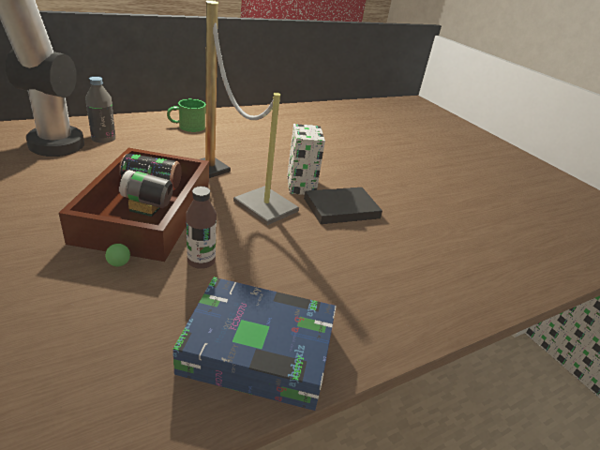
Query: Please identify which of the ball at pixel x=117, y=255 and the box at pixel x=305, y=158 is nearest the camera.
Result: ball
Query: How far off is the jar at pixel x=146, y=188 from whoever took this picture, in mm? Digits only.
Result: 926
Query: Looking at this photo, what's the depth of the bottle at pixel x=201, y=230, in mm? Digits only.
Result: 811
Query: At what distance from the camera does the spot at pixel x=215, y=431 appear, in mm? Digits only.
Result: 598
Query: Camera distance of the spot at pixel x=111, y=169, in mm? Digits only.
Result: 983
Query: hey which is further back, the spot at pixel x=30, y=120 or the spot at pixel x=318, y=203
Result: spot at pixel x=30, y=120
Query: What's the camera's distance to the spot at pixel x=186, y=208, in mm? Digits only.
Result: 948
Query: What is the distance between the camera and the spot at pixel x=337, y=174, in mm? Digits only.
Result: 1261
